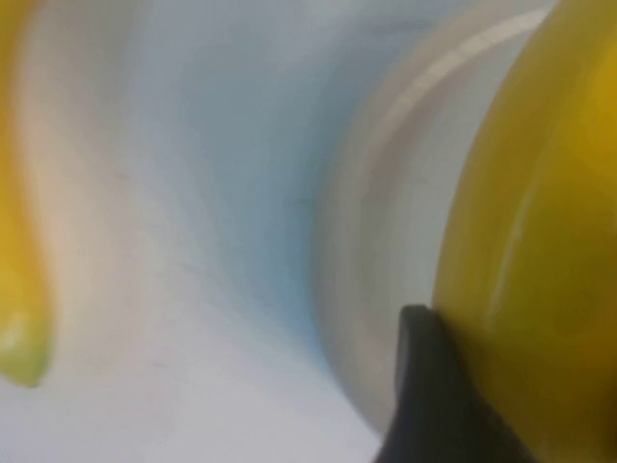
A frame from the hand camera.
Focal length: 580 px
Measured from the camera, the surface at (336, 362) is 22.9 cm away.
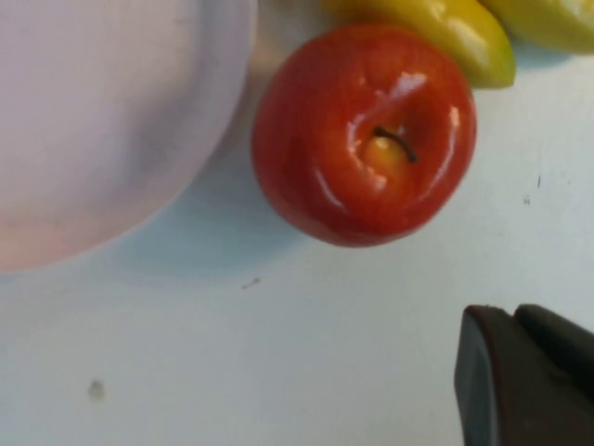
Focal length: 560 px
Measured from the camera, the surface at (334, 314) is 26.0 cm away.
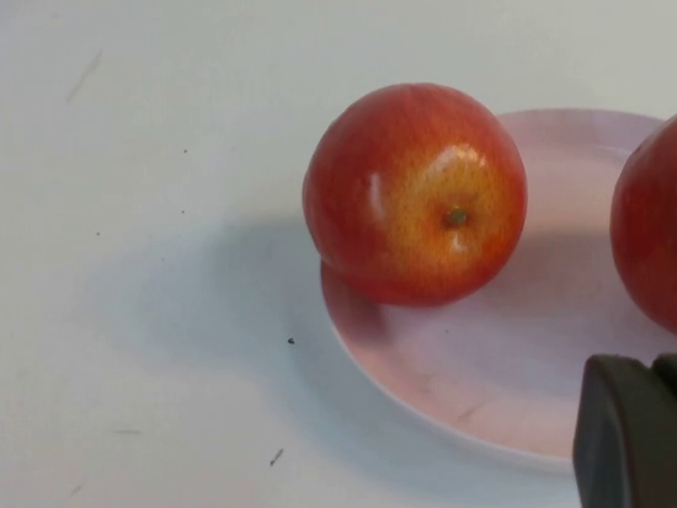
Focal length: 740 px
Measured from the camera, the surface at (325, 242) is 24.1 cm away.
